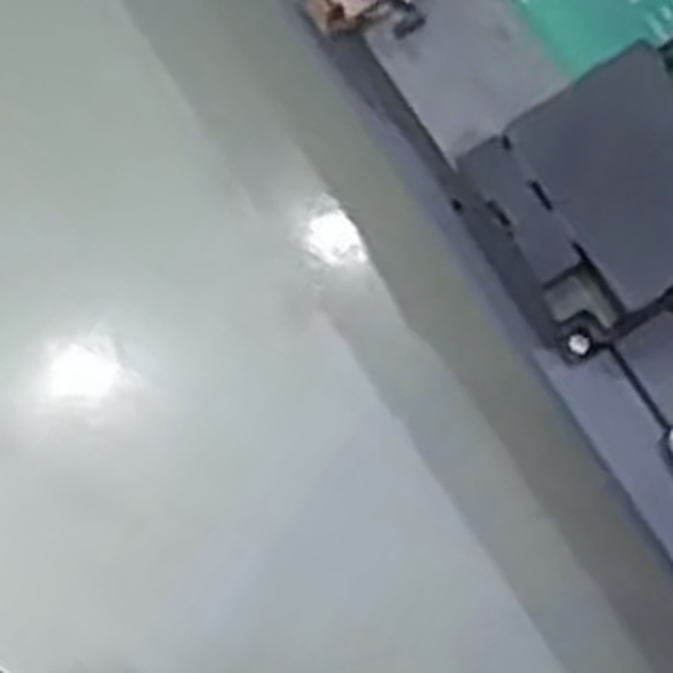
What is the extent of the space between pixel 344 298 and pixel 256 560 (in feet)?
0.799

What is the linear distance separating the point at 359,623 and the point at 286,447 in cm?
17.4

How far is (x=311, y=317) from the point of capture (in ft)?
4.867

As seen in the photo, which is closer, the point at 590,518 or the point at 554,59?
the point at 554,59

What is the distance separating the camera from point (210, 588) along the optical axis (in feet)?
4.741

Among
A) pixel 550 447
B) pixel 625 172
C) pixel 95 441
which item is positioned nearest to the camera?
pixel 625 172

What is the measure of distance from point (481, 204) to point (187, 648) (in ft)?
1.886

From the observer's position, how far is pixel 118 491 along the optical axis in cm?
151.7

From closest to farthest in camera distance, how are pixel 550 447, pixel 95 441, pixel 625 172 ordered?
pixel 625 172 < pixel 550 447 < pixel 95 441

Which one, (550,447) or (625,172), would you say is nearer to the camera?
(625,172)

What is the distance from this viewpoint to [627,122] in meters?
0.991

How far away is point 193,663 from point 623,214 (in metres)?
0.638

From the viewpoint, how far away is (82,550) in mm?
1510

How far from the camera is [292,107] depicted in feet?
5.001

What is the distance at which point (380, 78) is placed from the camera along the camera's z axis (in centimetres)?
104.8

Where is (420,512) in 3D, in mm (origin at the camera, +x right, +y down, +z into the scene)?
(72, 150, 1392)

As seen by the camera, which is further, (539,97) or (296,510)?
(296,510)

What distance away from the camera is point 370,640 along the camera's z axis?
1.381 m

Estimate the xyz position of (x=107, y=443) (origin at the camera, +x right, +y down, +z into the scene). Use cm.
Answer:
(-21.1, 9.9, 154.5)

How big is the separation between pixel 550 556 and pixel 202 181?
19.42 inches

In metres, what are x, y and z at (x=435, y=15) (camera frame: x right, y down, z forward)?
(0.064, -0.208, 1.044)

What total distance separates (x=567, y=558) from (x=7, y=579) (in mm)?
522

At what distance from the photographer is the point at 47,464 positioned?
1.576m
